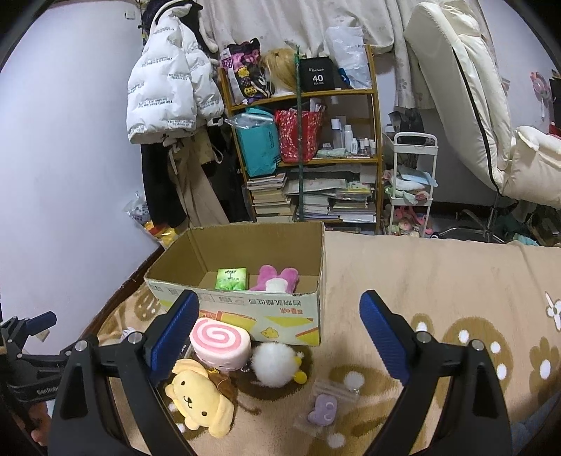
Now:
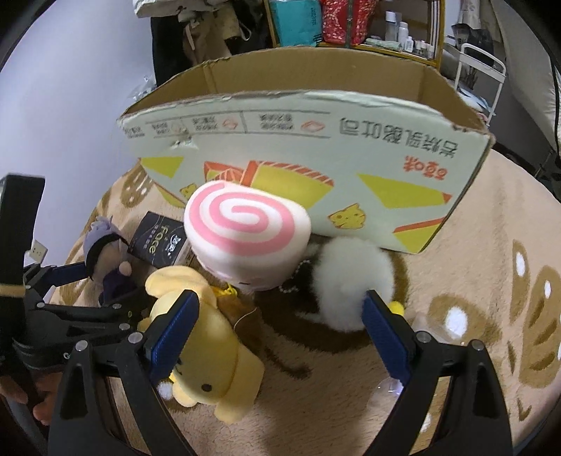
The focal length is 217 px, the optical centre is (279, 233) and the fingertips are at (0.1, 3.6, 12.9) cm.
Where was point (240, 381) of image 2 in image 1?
[221, 412]
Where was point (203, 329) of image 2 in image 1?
[200, 386]
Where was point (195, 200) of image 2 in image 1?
[194, 328]
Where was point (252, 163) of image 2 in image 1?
[219, 312]
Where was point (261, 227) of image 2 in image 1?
[225, 340]
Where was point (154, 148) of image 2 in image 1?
[169, 298]
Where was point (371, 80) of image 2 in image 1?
[291, 243]
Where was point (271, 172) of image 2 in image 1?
[228, 315]
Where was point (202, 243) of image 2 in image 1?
[199, 347]
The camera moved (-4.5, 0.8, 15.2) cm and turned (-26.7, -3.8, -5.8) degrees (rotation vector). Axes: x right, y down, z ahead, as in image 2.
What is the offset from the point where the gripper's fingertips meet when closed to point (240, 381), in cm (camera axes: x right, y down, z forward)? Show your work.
In image 1: (221, 412)
Lens distortion: too large to triangulate
Depth by eye: about 10.3 cm
Right of the camera: about -2.3 cm
Down from the camera: about 8.6 cm
From the fingertips = (right, down, depth) - fingertips = (-2.3, 8.6, 10.3) - (0.1, 3.6, 12.9) = (-2.4, 5.0, -2.6) cm
Would closing now pinch that exact spot? no
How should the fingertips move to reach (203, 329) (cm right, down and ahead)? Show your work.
In image 1: (200, 386)
Lens distortion: too large to triangulate
Depth by eye: about 11.2 cm
Right of the camera: about -4.5 cm
Down from the camera: about 5.6 cm
From the fingertips = (right, down, depth) - fingertips = (-4.5, 5.6, 11.2) - (0.1, 3.6, 12.9) = (-4.6, 2.0, -1.7) cm
Would closing now pinch that exact spot? maybe
